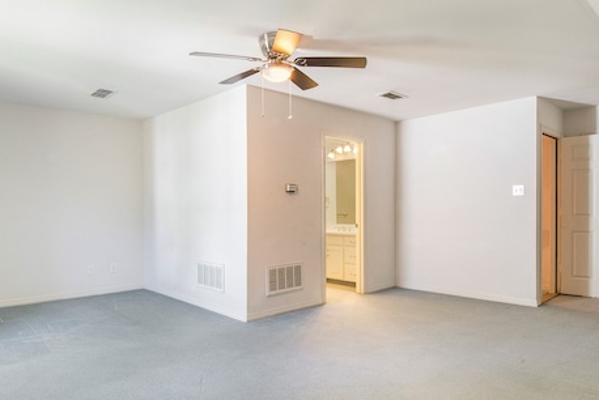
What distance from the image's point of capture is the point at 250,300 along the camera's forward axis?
15.1 ft

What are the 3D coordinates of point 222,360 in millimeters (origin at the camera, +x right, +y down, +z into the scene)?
(-630, 1308, 3366)

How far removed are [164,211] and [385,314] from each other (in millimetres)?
3291

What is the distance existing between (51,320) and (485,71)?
17.2 ft

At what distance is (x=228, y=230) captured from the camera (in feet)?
15.9

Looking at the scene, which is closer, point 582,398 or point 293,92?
point 582,398

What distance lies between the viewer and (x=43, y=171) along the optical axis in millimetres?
5413

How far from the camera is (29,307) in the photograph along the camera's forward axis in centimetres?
500

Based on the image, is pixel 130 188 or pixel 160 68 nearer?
pixel 160 68

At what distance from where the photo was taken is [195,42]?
3.39 m

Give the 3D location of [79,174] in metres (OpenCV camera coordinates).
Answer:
(-3.10, -0.36, 5.73)

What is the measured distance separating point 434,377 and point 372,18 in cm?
262

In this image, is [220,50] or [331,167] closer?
[220,50]

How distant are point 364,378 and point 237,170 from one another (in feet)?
8.60

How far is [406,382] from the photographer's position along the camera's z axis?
3032 mm

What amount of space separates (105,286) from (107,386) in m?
3.45

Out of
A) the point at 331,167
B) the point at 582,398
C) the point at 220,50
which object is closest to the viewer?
the point at 582,398

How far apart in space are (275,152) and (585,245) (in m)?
4.43

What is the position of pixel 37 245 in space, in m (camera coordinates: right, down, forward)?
(-3.48, 0.60, 5.33)

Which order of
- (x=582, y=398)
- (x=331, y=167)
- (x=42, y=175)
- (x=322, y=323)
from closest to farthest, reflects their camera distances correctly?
(x=582, y=398), (x=322, y=323), (x=42, y=175), (x=331, y=167)

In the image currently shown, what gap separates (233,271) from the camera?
4756 mm

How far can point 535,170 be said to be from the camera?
550cm

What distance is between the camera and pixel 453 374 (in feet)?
10.5
